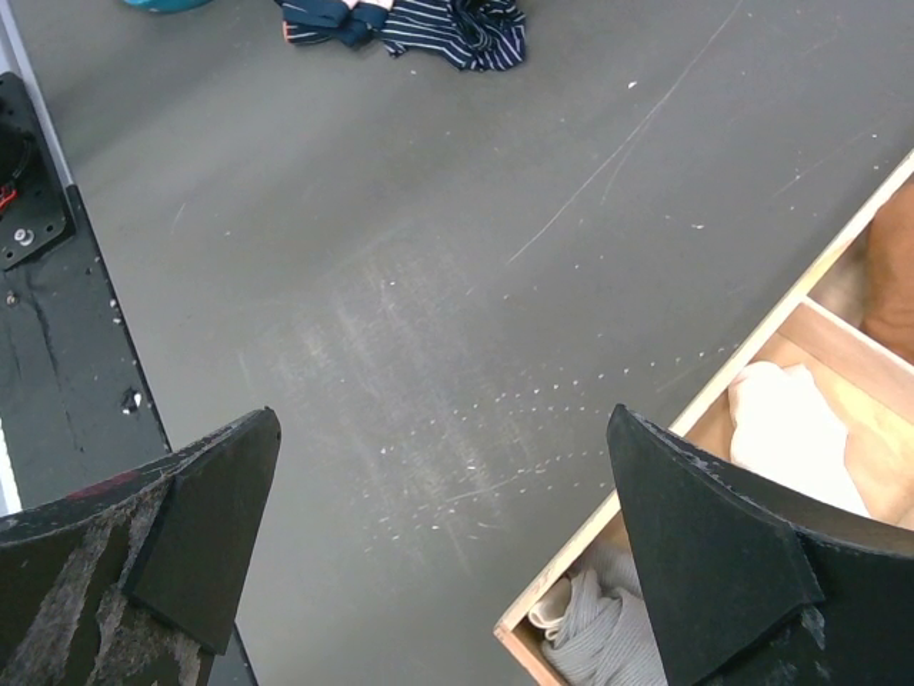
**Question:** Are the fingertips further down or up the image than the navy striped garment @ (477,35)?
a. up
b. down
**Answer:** b

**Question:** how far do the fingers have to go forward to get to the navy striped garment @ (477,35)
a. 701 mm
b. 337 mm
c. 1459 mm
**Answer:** b

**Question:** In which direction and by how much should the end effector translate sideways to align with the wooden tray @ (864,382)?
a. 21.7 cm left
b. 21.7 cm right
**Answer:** b

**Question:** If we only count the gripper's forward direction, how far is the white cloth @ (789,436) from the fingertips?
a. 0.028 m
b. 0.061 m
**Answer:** b

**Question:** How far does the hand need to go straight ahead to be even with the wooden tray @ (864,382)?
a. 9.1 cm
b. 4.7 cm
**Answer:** a

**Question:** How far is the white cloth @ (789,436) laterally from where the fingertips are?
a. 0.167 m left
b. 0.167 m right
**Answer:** b

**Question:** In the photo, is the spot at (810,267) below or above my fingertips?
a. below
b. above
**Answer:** b

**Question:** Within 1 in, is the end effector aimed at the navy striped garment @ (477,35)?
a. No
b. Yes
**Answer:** a

